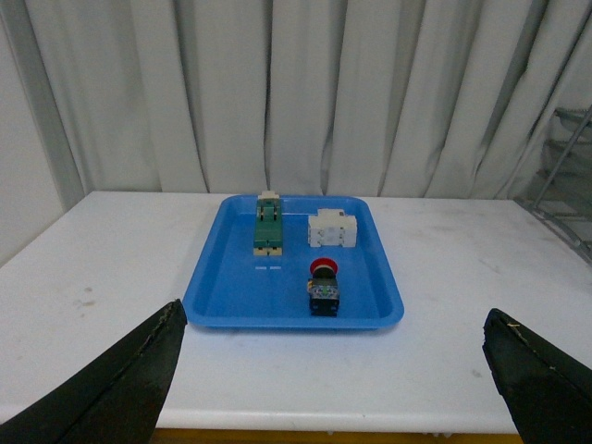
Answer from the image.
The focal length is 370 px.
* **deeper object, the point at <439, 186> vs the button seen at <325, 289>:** the point at <439, 186>
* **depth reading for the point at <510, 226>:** 665 mm
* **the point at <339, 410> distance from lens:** 354 mm
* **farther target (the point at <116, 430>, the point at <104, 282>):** the point at <104, 282>
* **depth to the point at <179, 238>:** 609 mm
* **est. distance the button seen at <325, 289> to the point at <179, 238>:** 281 mm
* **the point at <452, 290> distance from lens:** 510 mm
